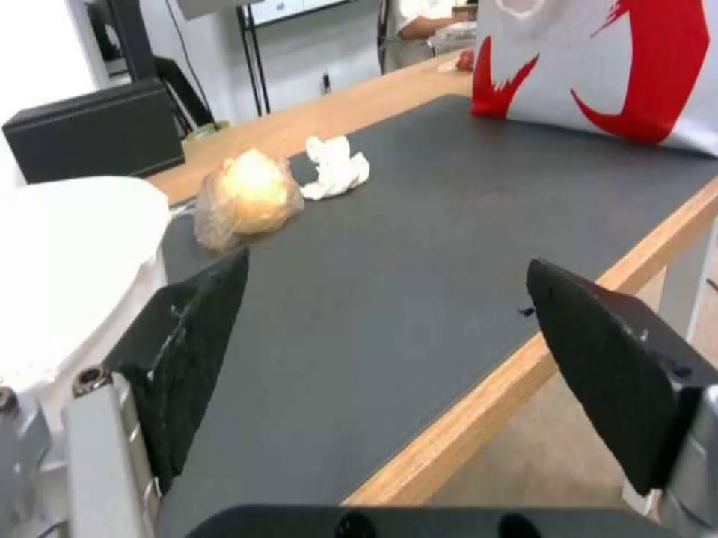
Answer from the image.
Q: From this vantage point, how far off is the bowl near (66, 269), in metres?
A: 0.243 metres.
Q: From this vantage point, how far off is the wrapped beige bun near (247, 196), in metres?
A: 0.341 metres.
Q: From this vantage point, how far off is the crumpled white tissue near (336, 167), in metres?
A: 0.401 metres.
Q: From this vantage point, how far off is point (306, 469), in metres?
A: 0.183 metres.
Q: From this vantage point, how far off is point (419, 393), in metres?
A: 0.206 metres.
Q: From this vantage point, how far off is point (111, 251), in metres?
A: 0.234 metres.
